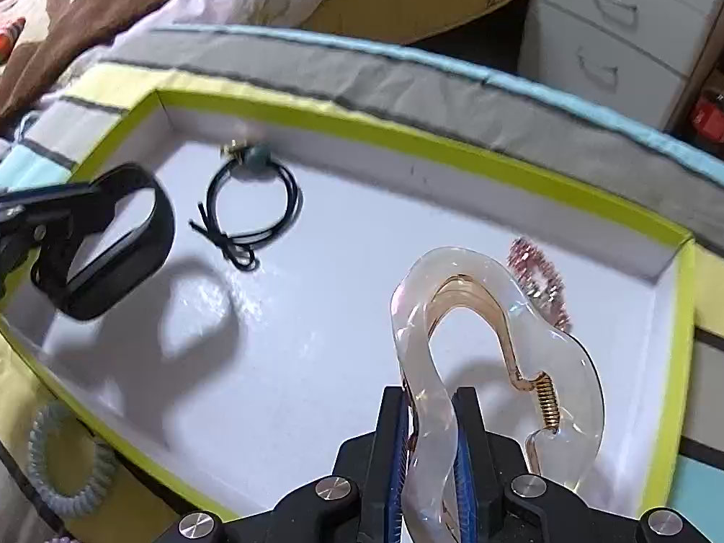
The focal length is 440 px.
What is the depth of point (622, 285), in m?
0.177
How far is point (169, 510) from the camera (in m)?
0.130
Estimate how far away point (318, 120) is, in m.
0.181
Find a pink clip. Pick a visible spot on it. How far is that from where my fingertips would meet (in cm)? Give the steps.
Where the fingertips would meet: pixel (428, 412), depth: about 12.9 cm
Pink clip: pixel (540, 281), depth: about 17.2 cm
Ahead = object depth - fingertip depth = 17.2 - 12.9 = 4.3 cm
Right of the fingertips: about 4.5 cm
Down from the fingertips: about -4.0 cm
Distance = sqrt(ahead^2 + right^2 + down^2) = sqrt(4.3^2 + 4.5^2 + (-4.0)^2) = 7.4 cm
